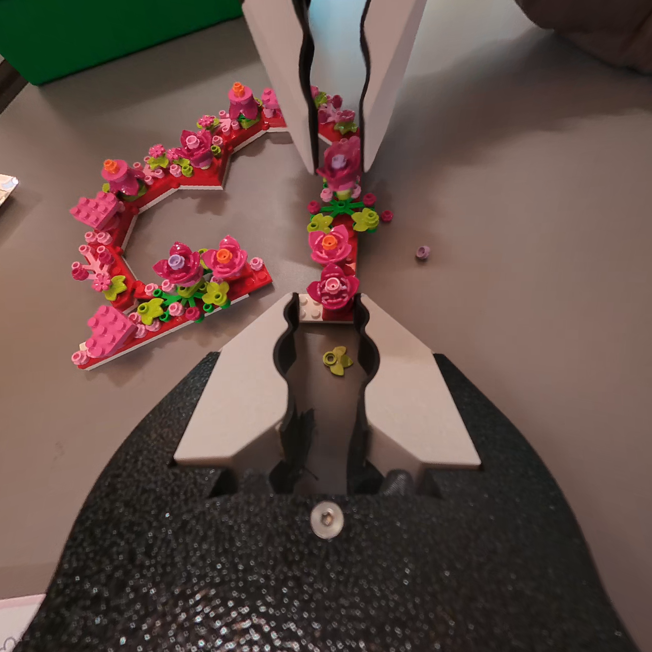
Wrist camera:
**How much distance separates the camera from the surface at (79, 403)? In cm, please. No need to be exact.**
15 cm.

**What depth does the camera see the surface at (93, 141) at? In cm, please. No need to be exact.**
22 cm.

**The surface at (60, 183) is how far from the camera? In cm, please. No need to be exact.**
21 cm.

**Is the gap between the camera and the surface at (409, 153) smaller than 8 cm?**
No.

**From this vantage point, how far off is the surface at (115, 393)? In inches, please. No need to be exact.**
6 in.

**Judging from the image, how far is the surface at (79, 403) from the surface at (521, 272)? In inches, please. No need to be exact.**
10 in.

